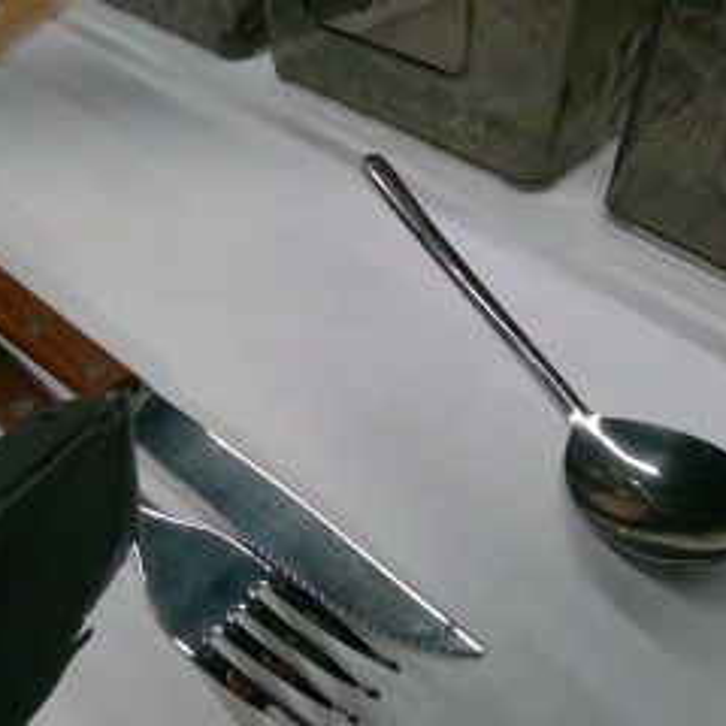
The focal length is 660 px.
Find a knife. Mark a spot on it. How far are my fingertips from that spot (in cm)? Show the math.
Where the fingertips would meet: pixel (435, 401), depth ~ 11.2 cm
Knife: pixel (291, 536), depth ~ 14.6 cm
Forward = object depth - fingertip depth = 14.6 - 11.2 = 3.4 cm
Right of the fingertips ~ -2.9 cm
Down from the fingertips ~ 3.2 cm
Total distance = sqrt(forward**2 + right**2 + down**2) = sqrt(3.4**2 + (-2.9)**2 + 3.2**2) = 5.5 cm
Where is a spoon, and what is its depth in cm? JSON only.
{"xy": [670, 497], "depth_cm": 14.0}
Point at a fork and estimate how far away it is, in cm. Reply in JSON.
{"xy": [213, 582], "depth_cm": 14.0}
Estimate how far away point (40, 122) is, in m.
0.283
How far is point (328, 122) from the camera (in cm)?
27.1
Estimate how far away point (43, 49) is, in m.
0.335
